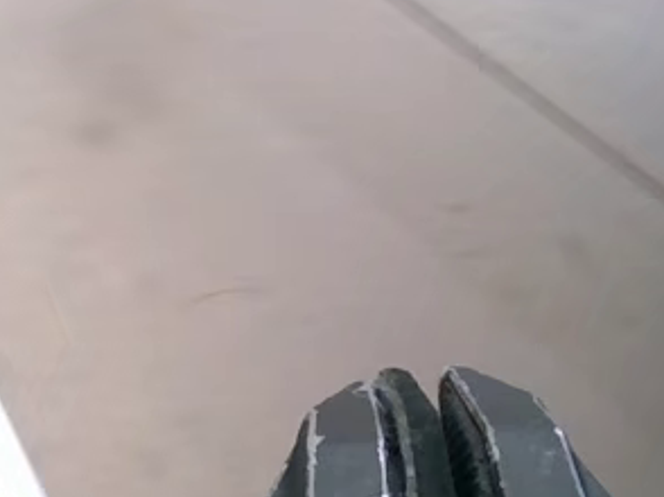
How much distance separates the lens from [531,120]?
0.170 m

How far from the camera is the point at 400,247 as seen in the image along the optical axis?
164 mm

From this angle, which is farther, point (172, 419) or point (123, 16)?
point (123, 16)

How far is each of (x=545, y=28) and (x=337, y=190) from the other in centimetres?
5.2

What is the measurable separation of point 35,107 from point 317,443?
14.7 centimetres

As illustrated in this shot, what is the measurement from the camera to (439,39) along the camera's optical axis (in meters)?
0.183

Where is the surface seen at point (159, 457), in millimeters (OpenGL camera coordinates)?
(-29, -35, -149)

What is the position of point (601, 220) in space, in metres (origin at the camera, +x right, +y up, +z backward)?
(0.048, 0.005, -0.159)

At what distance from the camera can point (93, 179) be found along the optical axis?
186 millimetres

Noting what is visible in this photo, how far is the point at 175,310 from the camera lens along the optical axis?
166 mm

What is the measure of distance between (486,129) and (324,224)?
36 millimetres

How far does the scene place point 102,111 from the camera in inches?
7.67

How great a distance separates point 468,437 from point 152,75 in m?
0.142

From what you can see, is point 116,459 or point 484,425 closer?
point 484,425

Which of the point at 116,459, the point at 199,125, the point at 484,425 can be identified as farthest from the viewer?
the point at 199,125

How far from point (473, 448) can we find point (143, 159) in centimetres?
12.7

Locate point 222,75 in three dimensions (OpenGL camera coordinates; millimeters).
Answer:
(-23, 37, -192)

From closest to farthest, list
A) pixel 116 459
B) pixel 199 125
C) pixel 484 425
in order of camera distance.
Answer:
pixel 484 425, pixel 116 459, pixel 199 125

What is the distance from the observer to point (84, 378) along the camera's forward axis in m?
0.160

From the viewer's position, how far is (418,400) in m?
0.087

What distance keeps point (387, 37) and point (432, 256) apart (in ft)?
0.169

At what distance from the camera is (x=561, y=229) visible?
15.9 cm

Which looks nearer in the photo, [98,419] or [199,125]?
[98,419]
